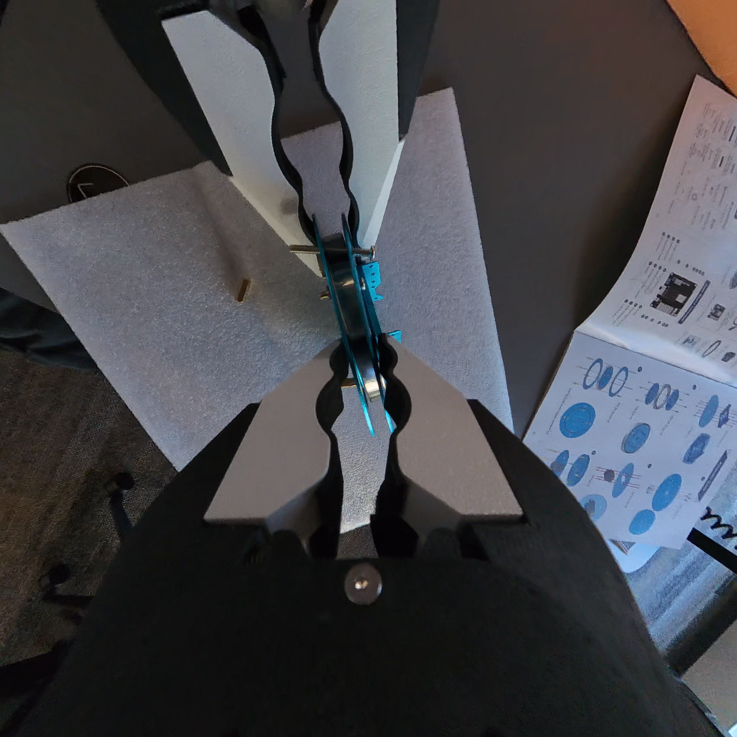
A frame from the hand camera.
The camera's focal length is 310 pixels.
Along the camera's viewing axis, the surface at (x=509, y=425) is 29 cm out.
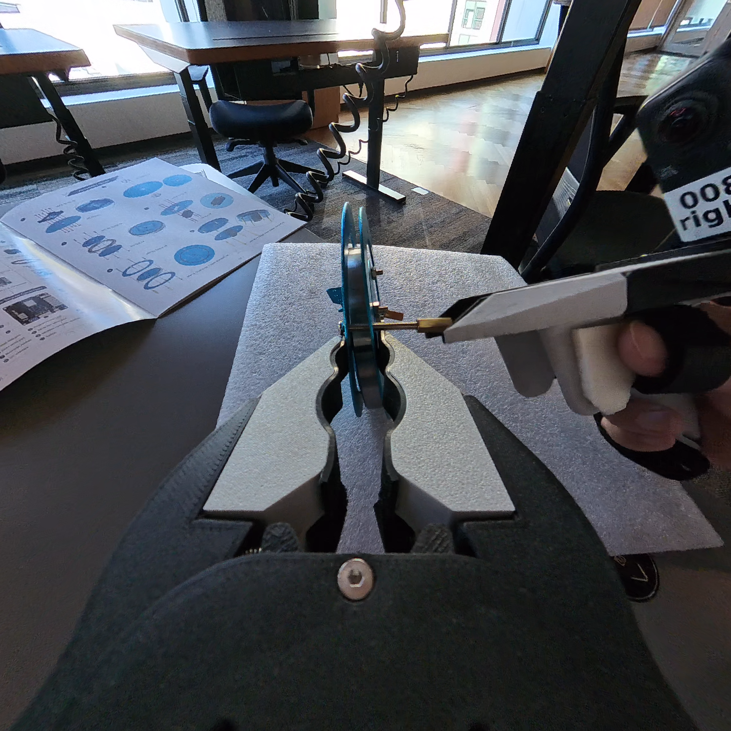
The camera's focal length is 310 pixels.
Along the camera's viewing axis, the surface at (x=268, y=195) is 201 cm out.
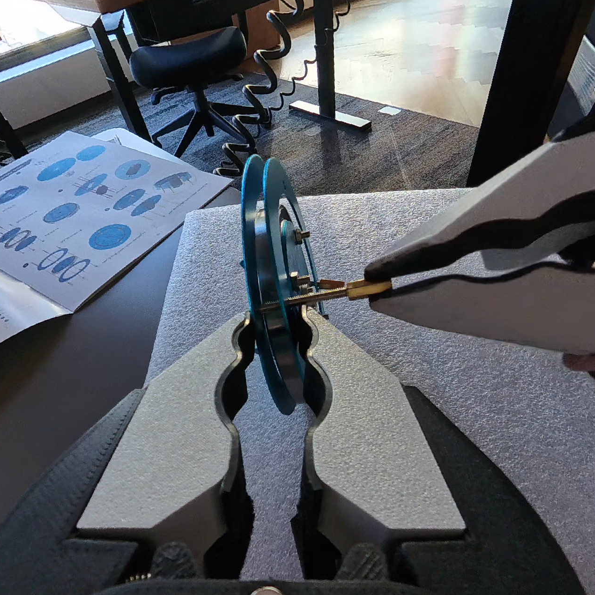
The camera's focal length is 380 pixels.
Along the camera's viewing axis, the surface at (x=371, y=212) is 33 cm out.
